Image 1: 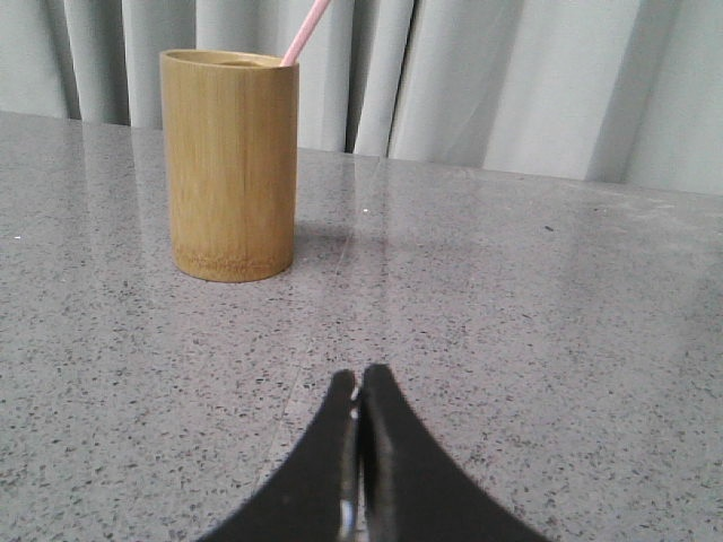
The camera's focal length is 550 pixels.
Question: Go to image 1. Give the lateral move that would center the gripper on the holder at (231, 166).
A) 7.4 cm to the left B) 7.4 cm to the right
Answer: A

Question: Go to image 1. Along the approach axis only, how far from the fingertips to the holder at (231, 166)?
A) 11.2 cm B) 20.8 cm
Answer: B

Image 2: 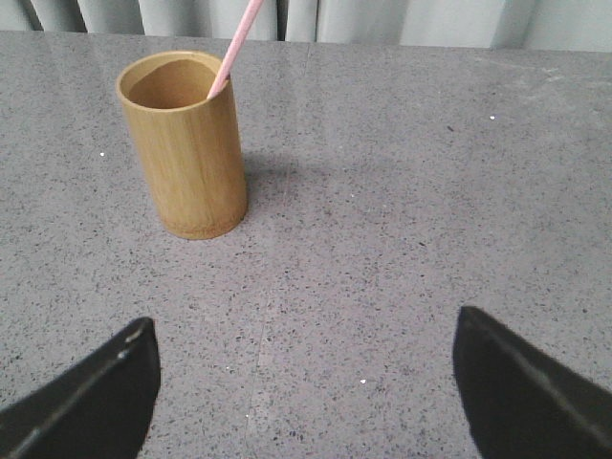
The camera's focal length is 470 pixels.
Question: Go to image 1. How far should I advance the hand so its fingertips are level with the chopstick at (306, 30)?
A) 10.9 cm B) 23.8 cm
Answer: B

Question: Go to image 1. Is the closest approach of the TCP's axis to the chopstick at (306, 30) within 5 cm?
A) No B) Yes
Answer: A

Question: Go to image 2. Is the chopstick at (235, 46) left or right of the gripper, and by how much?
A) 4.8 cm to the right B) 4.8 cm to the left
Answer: B

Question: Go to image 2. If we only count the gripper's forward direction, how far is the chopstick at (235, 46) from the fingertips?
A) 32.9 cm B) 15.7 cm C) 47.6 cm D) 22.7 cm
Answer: D

